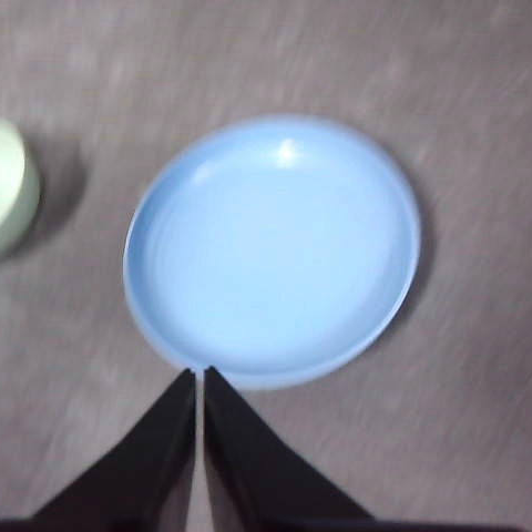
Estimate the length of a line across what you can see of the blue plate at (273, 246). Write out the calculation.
True span ≈ 20.0 cm
Opposite edges: (139, 205), (405, 295)
Span in the image = √((405 - 139)² + (295 - 205)²) = 281 px
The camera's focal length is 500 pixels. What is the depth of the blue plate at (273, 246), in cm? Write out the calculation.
Distance = focal length · true span / span in the image = 500 · 20.0 / 281 = 35.6 cm
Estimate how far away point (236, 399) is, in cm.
10.3
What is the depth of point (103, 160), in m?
0.449
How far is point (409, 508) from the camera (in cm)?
27.6
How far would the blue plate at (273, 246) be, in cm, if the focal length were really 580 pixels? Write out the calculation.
Distance = focal length · true span / span in the image = 580 · 20.0 / 281 = 41.3 cm
